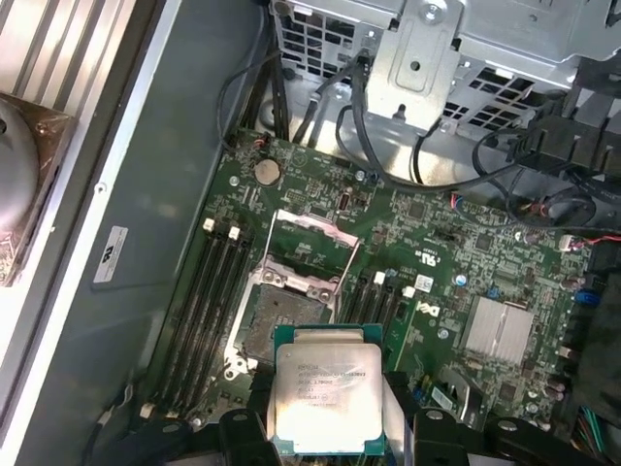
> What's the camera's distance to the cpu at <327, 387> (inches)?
I'd estimate 6.1 inches.
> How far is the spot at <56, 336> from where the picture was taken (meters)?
The depth is 0.157 meters.
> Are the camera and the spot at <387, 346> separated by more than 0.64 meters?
No.
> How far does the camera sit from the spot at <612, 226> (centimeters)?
Looks like 30.0 centimeters.
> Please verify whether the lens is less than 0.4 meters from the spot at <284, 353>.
Yes.
